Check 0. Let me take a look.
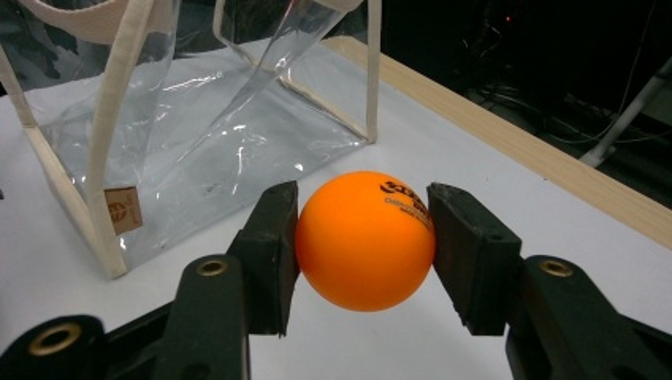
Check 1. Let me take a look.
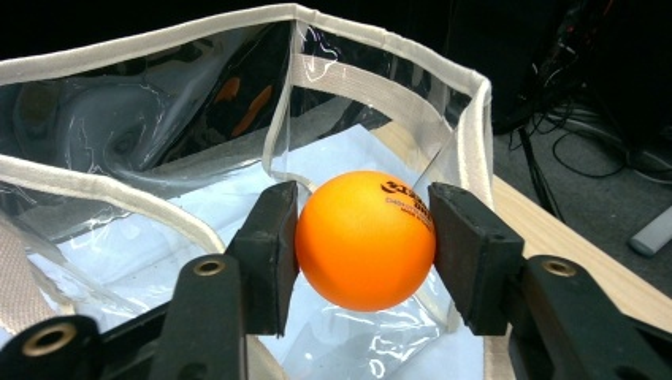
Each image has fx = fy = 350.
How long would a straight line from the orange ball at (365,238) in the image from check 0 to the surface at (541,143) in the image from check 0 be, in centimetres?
41.2 centimeters
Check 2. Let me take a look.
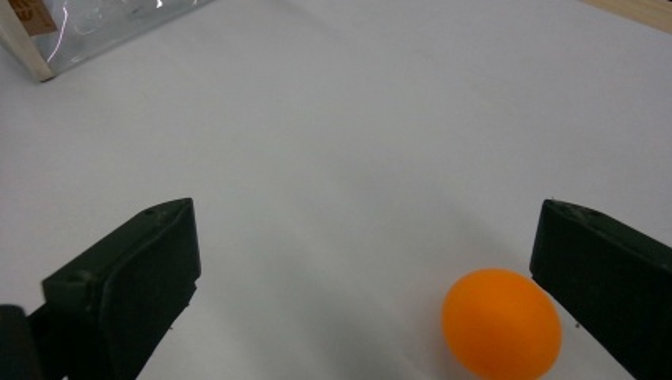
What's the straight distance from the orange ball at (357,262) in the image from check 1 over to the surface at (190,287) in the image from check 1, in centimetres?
3.8 centimeters
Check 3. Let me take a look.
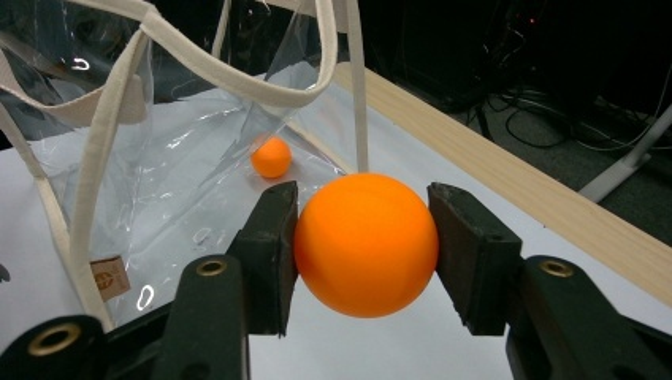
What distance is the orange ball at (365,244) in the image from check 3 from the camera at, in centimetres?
8.2 centimeters
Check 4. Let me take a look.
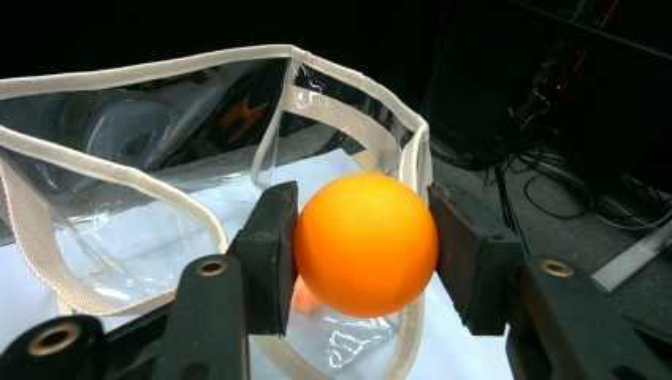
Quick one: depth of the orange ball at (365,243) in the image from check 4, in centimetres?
8.4 centimeters
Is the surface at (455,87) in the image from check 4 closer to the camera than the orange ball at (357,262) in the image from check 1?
no
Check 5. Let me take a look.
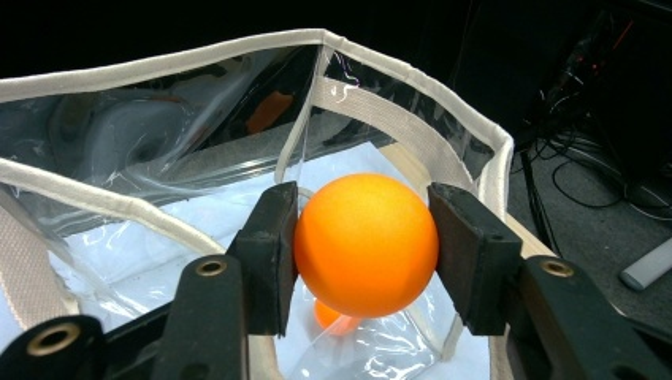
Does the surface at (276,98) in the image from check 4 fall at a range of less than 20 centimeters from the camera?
no
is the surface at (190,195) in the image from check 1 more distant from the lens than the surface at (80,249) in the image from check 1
yes
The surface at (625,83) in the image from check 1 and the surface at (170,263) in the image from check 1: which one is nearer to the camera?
the surface at (170,263) in the image from check 1
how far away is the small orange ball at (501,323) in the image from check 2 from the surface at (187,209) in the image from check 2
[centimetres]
10.3 centimeters
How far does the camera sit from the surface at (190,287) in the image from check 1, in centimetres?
6.2 centimeters
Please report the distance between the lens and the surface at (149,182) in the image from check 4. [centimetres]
17.1 centimeters
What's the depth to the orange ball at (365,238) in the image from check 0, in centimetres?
8.2 centimeters
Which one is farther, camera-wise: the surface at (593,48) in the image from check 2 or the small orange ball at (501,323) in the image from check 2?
the surface at (593,48) in the image from check 2
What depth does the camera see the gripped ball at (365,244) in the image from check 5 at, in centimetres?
8.5 centimeters
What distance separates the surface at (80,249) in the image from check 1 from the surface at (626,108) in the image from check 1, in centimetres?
175.4 centimeters
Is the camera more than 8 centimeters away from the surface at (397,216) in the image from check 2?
yes
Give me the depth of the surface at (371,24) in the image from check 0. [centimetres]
27.4 centimeters
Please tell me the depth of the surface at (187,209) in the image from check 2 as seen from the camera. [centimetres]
8.0 centimeters
